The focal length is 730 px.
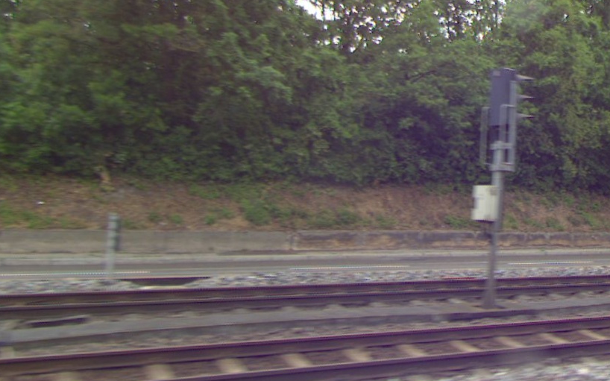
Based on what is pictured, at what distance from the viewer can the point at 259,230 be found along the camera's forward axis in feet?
71.4

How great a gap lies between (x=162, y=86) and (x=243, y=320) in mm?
16534

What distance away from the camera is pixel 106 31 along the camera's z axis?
70.6 ft

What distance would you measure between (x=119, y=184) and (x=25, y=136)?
258cm

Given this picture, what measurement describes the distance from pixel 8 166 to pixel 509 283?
1549cm

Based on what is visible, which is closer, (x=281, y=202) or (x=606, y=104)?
(x=281, y=202)

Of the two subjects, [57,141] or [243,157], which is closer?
[57,141]

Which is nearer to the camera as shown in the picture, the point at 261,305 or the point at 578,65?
the point at 261,305

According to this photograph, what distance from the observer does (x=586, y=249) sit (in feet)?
78.3

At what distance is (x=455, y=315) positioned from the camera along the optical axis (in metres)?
9.62

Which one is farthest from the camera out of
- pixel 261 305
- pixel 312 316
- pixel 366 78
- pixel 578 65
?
pixel 578 65

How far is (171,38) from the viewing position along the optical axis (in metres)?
21.0

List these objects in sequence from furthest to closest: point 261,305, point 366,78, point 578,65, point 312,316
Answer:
point 578,65, point 366,78, point 261,305, point 312,316

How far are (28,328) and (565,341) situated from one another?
577 centimetres

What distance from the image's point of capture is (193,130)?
79.2 feet

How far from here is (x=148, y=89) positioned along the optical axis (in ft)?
84.7

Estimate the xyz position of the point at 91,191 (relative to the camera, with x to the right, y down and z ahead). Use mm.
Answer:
(-5659, 37, 21902)

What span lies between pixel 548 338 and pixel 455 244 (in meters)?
15.2

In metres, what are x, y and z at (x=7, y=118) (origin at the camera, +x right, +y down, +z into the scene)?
(-7.55, -1.79, 21.49)

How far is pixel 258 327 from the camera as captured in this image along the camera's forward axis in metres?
8.85

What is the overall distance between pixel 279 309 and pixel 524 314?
3407mm

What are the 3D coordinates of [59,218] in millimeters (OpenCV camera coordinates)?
(-6104, 722, 20659)

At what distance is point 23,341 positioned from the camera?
26.5 ft
